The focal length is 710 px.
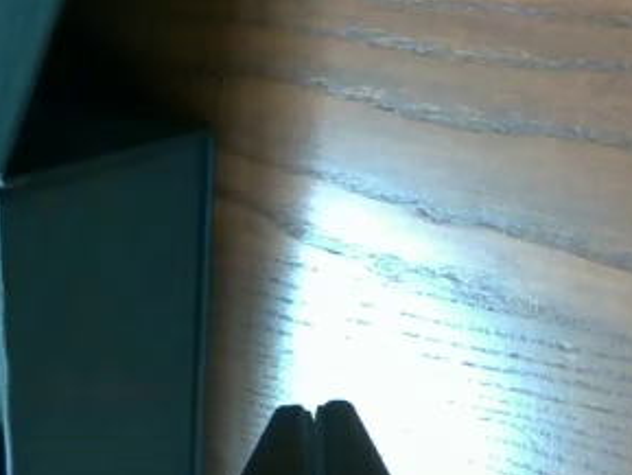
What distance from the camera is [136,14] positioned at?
8.35 inches

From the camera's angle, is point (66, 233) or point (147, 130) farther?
point (147, 130)

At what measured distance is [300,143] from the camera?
20.1 centimetres

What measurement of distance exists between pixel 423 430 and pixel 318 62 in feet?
0.362

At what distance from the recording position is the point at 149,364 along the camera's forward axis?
0.697ft

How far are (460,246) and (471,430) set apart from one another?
0.178 feet

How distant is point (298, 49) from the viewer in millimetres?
193

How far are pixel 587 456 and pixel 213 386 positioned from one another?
0.387ft

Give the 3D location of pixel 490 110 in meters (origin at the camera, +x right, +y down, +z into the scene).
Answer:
(0.044, -0.032, 0.176)

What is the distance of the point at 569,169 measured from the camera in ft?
0.565

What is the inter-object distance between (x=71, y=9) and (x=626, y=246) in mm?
178

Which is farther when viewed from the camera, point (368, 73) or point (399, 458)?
point (399, 458)

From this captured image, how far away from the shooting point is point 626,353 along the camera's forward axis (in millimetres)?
180

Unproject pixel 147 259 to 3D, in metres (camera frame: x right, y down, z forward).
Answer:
(-0.047, 0.006, 0.199)

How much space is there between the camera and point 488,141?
179 millimetres

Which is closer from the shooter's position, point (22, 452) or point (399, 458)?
point (22, 452)

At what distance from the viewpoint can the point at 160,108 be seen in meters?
0.219

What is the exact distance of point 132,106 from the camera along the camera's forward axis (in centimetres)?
22.2

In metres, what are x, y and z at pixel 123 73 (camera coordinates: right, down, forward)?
(-0.061, -0.052, 0.221)

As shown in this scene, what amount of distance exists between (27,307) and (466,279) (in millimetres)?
111

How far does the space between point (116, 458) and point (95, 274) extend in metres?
0.062

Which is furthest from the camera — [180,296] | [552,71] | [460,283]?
[180,296]

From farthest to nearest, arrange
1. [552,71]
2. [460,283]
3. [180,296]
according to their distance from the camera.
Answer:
1. [180,296]
2. [460,283]
3. [552,71]
